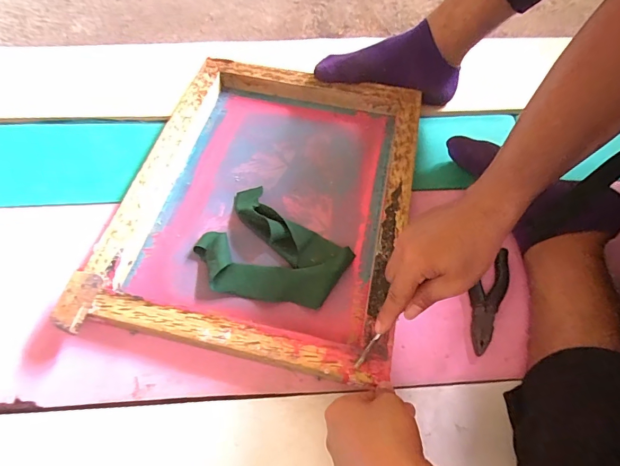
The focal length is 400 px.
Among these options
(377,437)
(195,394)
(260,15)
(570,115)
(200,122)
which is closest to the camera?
(377,437)

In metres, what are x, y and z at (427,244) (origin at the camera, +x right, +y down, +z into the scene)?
(0.112, 0.011, 0.377)

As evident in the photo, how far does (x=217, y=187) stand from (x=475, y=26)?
0.43 m

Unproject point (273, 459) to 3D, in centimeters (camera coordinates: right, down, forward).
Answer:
(-3.7, 23.3, 40.7)

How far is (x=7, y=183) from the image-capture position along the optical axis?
0.60m

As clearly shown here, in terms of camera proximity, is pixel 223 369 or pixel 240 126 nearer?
pixel 223 369

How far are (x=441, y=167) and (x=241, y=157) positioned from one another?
1.002 ft

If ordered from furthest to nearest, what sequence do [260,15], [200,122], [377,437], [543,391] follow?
[260,15]
[200,122]
[543,391]
[377,437]

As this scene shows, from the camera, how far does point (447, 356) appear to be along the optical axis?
1.496 ft

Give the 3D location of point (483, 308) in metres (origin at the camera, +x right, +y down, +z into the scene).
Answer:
(0.206, 0.090, 0.470)

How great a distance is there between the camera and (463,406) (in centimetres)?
43.2

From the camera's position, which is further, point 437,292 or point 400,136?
point 400,136

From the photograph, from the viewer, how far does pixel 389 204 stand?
0.53 m

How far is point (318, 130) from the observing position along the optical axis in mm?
634

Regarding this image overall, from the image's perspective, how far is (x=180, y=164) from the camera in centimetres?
57.7

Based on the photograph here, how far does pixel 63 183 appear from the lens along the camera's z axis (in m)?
0.63

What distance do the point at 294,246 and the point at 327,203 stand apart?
0.09m

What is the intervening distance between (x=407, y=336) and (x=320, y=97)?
1.310 ft

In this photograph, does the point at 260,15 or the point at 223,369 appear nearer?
the point at 223,369

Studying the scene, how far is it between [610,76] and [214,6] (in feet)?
2.44

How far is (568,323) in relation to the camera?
416 millimetres

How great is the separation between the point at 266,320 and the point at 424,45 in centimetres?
47.0

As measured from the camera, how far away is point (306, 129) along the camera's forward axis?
24.93 inches
